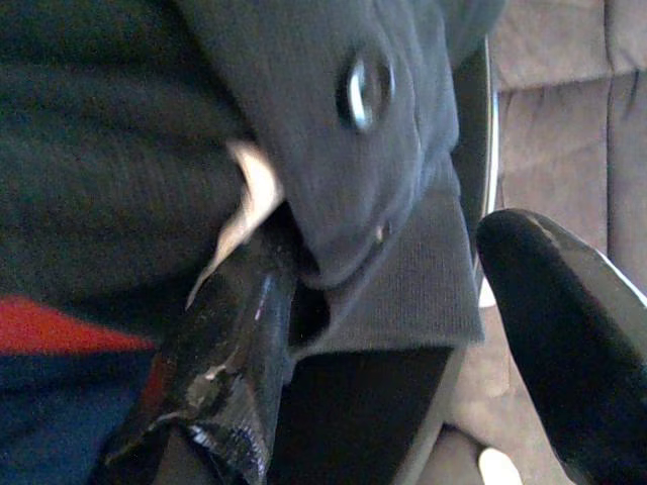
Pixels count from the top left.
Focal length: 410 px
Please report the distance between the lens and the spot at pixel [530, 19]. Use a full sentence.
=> The spot at pixel [530, 19] has a depth from the camera of 70.4 centimetres.
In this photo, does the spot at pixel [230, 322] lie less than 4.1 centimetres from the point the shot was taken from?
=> no
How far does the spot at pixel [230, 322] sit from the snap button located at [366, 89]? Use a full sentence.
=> From the snap button located at [366, 89] to the spot at pixel [230, 322] it is 4.9 centimetres.
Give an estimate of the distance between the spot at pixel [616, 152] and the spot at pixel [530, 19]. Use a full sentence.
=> Taking depth into account, the spot at pixel [616, 152] and the spot at pixel [530, 19] are 28.1 centimetres apart.
